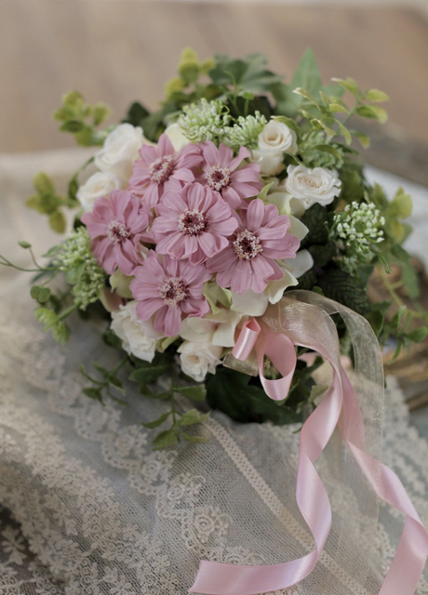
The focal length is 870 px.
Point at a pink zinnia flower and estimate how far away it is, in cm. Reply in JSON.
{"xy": [255, 250], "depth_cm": 56.1}
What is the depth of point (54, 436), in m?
0.665
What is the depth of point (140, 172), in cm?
60.8
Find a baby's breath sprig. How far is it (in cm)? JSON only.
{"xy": [357, 234], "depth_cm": 59.7}
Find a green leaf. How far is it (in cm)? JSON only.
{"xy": [245, 399], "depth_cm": 64.7}
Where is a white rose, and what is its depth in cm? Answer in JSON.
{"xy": [135, 332], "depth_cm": 61.1}
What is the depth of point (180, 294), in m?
0.577
